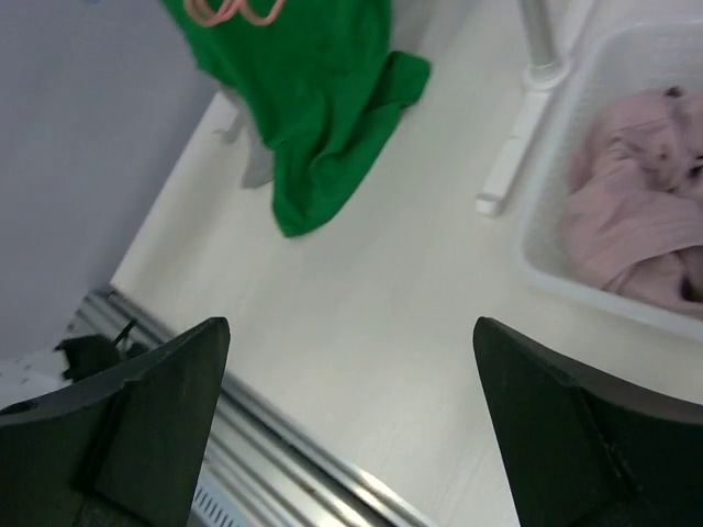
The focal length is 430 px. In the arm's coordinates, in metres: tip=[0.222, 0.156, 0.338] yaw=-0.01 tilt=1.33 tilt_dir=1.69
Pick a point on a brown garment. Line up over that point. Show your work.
Brown garment: at (633, 219)
Spot straight below the gripper: (518, 409)
Gap right in the image ~ 0.121 m
Gap up in the image ~ 0.115 m
Image right, in the arm's axes = (cos(yaw), sin(yaw)) = (cos(-0.01), sin(-0.01)) = (1.000, -0.010)
Image up, in the arm's axes = (-sin(yaw), cos(yaw)) = (0.010, 1.000)
Move = gap right * image right + gap up * image up = 0.121 * (1.000, -0.010) + 0.115 * (0.010, 1.000) = (0.122, 0.114) m
Target = tip + move = (0.222, 0.156) + (0.122, 0.114) = (0.344, 0.270) m
Length of the move = sqrt(0.122**2 + 0.114**2) = 0.167 m
Already lined up (within 0.02 m)? 0.167 >= 0.02, so no
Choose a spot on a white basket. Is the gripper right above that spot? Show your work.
White basket: at (653, 54)
Spot straight below the gripper: (518, 409)
Gap right in the image ~ 0.178 m
Gap up in the image ~ 0.288 m
Image right, in the arm's axes = (cos(yaw), sin(yaw)) = (cos(-0.01), sin(-0.01)) = (1.000, -0.010)
Image up, in the arm's axes = (-sin(yaw), cos(yaw)) = (0.010, 1.000)
Move = gap right * image right + gap up * image up = 0.178 * (1.000, -0.010) + 0.288 * (0.010, 1.000) = (0.181, 0.286) m
Target = tip + move = (0.222, 0.156) + (0.181, 0.286) = (0.403, 0.442) m
Length of the move = sqrt(0.181**2 + 0.286**2) = 0.338 m
Lined up (within 0.02 m)? 0.338 >= 0.02, so no
